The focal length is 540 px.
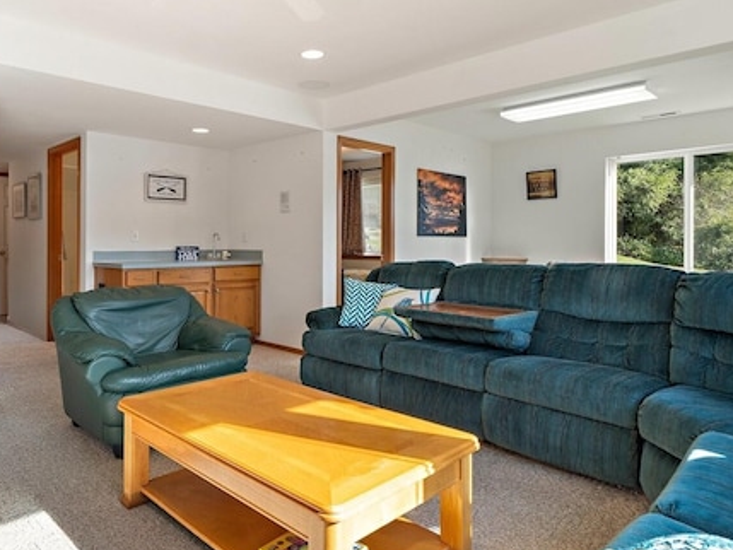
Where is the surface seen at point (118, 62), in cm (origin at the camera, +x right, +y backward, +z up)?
(-173, -354, 148)

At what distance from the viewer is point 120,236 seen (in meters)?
5.26

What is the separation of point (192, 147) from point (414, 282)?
3271 millimetres

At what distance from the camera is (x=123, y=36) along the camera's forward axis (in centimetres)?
336

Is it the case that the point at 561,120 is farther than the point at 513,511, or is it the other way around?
the point at 561,120

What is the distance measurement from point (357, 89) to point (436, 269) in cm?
189

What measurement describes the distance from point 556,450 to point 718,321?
92 cm

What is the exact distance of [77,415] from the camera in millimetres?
2837

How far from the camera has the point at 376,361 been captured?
3.46 m

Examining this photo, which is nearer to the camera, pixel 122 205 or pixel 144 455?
pixel 144 455

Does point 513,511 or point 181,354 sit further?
point 181,354

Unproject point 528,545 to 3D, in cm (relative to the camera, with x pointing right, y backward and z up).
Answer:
(57, -209, -98)

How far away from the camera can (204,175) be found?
5.96 m

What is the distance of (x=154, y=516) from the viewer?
2102mm

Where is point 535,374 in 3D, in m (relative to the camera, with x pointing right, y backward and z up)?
(0.81, -2.80, -0.48)

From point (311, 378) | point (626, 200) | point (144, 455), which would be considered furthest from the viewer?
point (626, 200)

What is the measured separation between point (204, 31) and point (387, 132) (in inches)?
111

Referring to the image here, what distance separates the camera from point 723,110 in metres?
5.78

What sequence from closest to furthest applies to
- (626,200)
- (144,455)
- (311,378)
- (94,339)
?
(144,455), (94,339), (311,378), (626,200)

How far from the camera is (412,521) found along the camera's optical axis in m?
2.10

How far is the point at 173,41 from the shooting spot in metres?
3.48

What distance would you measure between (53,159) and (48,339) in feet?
6.37

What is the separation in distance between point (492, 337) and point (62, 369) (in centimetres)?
246
